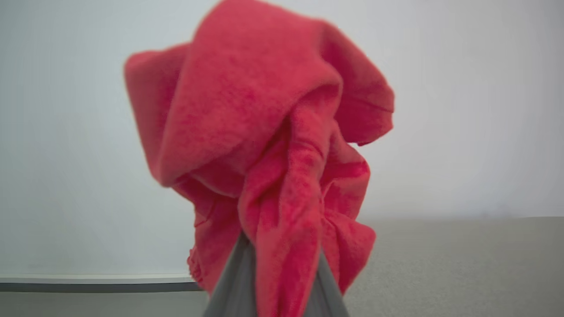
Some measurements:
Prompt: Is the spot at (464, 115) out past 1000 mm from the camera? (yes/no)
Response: no

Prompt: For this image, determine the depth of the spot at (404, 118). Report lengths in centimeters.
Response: Roughly 52.2 cm.

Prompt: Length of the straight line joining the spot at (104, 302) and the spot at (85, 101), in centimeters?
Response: I get 58.2 cm.

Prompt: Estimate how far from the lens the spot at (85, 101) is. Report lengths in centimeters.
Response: Looks like 43.7 cm.

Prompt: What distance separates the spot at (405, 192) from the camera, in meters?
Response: Looks like 0.602 m.

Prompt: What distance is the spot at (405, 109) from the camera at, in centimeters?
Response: Its depth is about 51.4 cm.

